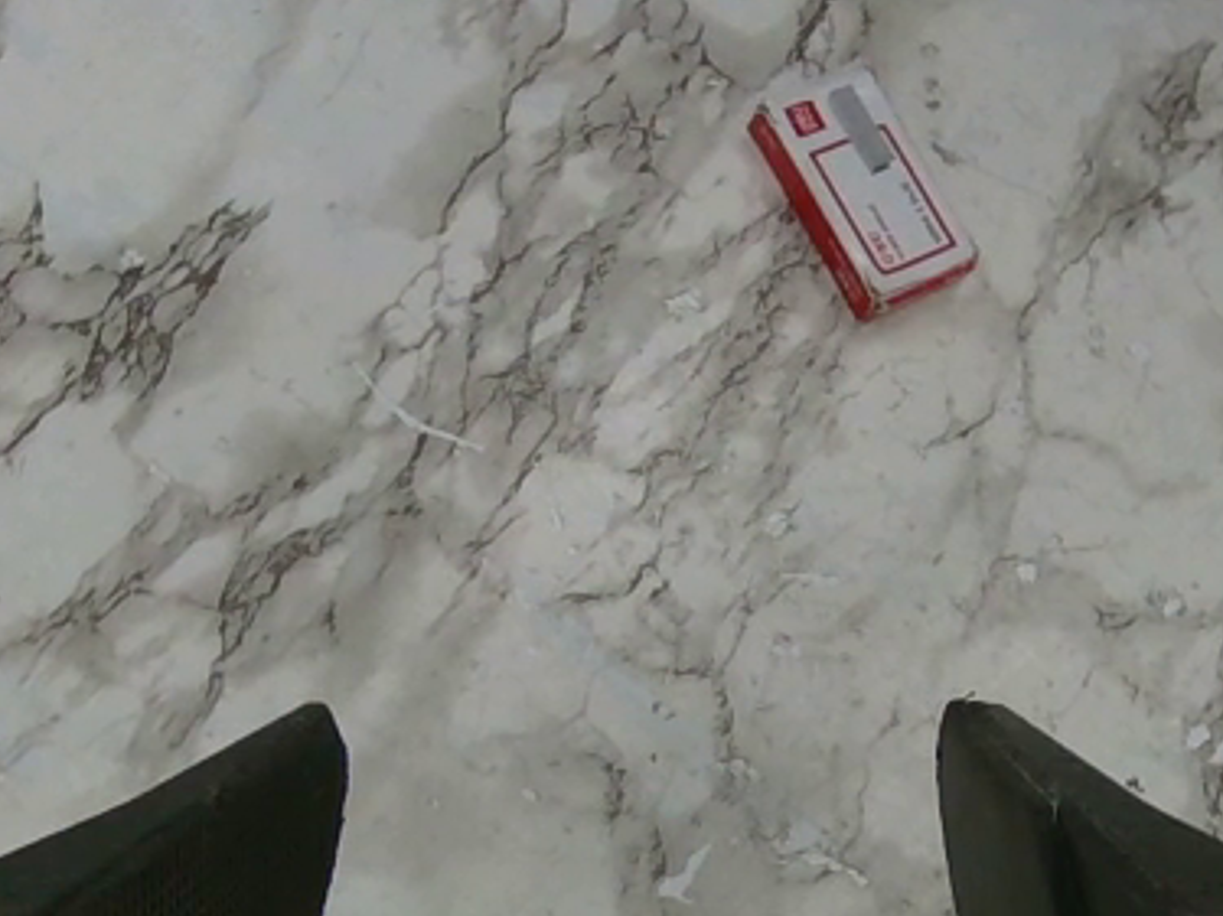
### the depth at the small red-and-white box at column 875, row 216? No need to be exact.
14 inches or so.

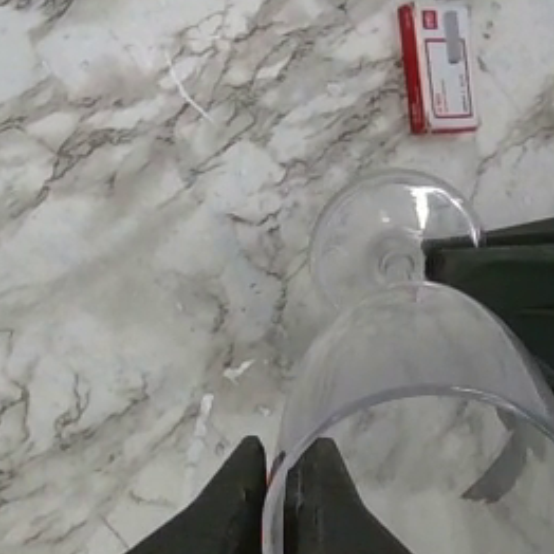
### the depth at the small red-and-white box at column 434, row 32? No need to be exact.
18 inches or so.

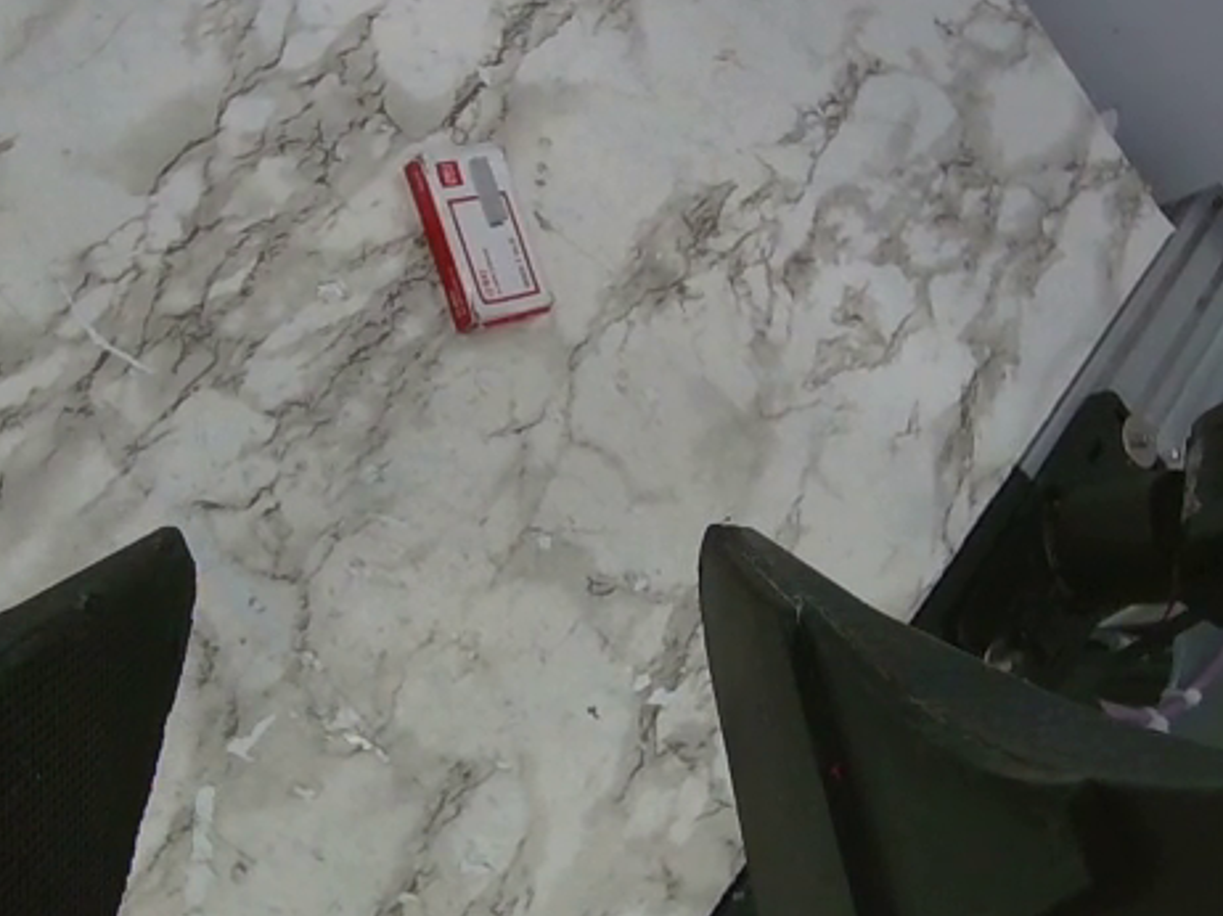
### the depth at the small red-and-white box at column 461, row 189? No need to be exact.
16 inches or so.

